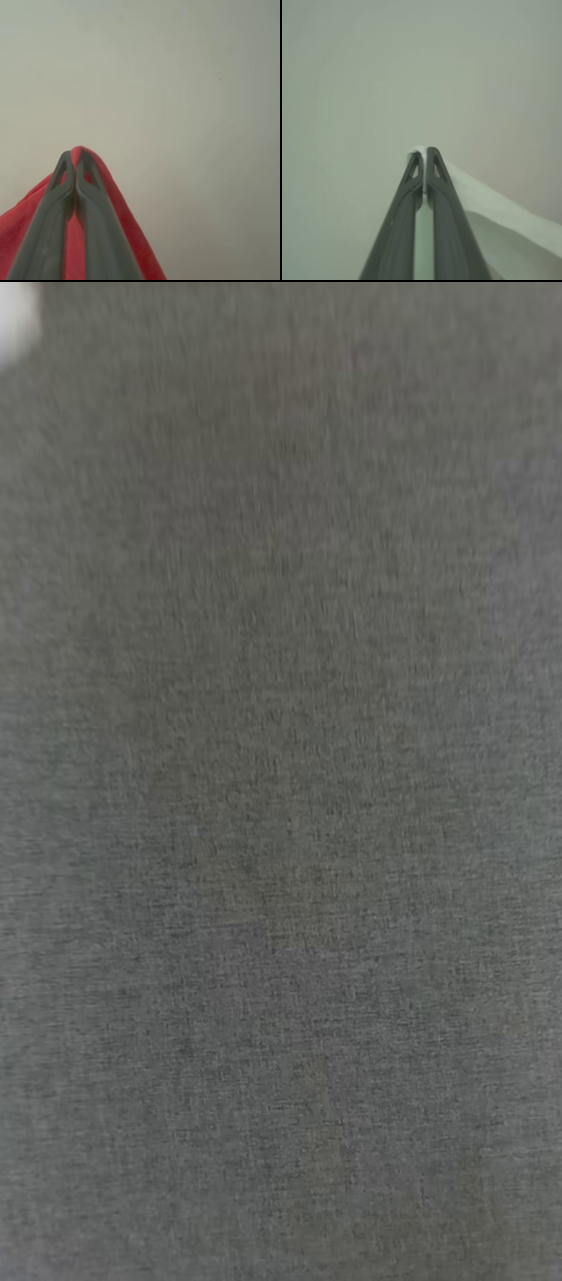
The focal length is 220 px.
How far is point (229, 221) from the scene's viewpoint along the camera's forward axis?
1.016 ft

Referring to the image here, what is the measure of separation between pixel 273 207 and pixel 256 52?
206 mm

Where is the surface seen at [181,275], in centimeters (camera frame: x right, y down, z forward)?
(6.2, 20.5, 34.1)

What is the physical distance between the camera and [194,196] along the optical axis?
0.309 metres

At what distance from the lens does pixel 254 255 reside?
315 millimetres

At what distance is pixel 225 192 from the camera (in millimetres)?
302

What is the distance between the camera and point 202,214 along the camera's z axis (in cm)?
31.4

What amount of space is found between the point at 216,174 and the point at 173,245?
0.408 feet

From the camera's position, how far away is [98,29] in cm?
34.7

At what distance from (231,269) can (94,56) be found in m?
0.374

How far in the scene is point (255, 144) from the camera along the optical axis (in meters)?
0.284

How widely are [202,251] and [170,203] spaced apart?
0.081 meters

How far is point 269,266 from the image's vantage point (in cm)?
31.4

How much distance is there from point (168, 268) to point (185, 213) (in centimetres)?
9.9

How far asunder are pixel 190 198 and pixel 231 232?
6.7cm

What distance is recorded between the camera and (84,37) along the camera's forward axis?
13.72 inches

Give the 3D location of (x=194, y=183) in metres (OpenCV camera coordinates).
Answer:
(0.068, 0.056, 0.305)

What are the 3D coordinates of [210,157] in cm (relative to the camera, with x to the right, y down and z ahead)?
(8.3, 2.1, 29.4)
